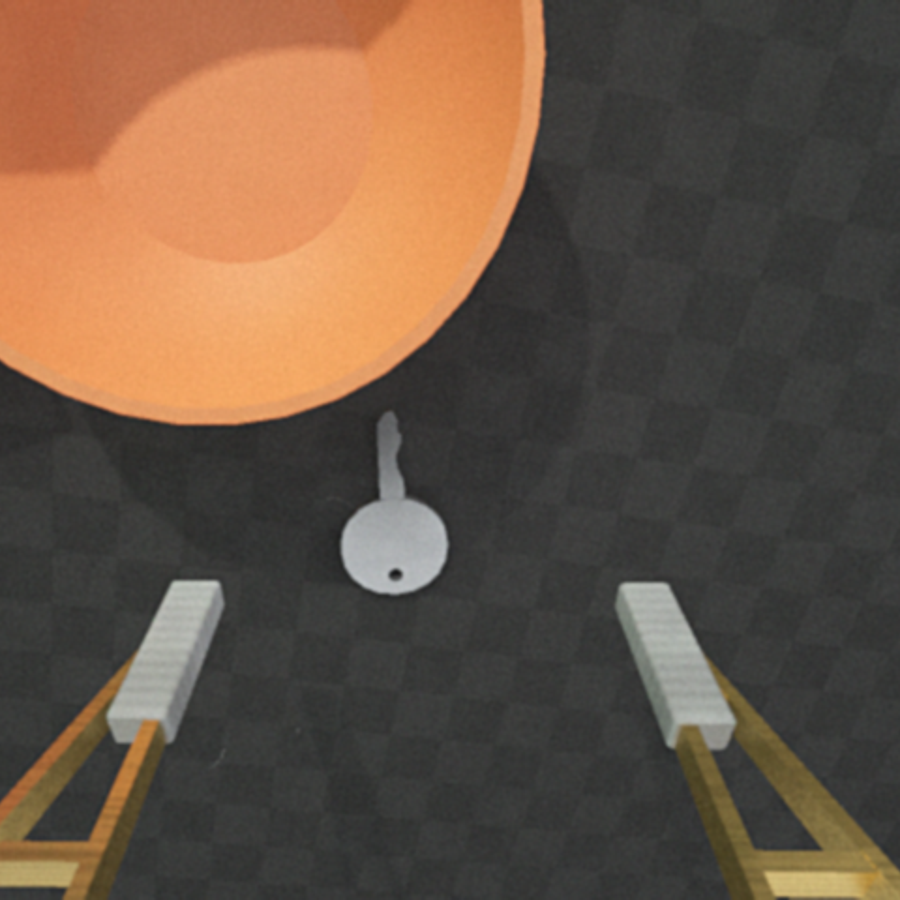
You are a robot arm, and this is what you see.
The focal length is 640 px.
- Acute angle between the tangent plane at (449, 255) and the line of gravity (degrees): 18 degrees
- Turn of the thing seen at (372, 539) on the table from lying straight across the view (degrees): 69 degrees
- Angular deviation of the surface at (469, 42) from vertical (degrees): 31 degrees
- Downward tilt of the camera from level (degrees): 69 degrees
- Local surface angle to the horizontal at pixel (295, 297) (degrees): 44 degrees
